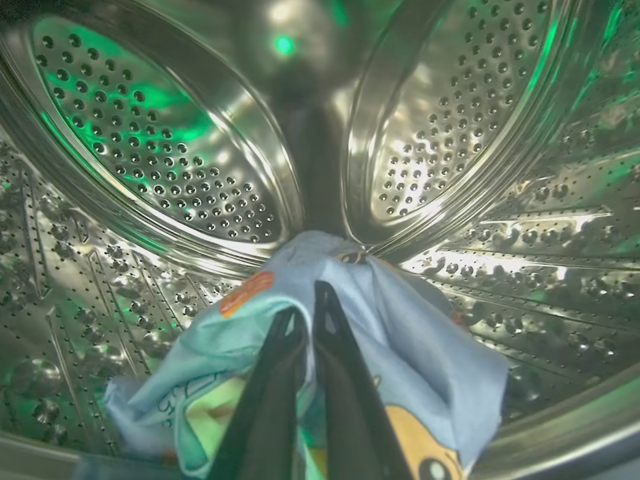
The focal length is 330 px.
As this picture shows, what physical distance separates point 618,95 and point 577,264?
0.14 m

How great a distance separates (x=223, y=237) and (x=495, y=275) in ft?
0.89

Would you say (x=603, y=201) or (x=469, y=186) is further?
(x=469, y=186)

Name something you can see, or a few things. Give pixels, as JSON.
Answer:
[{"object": "light-blue printed garment", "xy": [413, 361]}]

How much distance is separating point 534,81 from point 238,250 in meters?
0.33

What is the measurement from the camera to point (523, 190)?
1.027 feet

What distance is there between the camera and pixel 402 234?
1.264 ft

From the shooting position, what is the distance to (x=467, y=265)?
33.6 cm

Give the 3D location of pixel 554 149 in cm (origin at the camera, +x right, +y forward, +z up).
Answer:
(21.3, 29.1, 8.3)

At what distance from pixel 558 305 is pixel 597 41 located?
0.22 m

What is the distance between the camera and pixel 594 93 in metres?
0.26

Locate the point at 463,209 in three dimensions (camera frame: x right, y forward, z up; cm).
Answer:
(15.5, 35.6, 3.3)

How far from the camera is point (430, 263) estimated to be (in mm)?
368

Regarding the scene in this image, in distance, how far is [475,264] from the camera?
12.98 inches

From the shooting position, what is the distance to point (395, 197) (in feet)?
1.20

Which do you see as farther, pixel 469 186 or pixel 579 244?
pixel 469 186

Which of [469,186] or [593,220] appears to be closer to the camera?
[593,220]

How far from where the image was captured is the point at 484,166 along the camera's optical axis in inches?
13.21
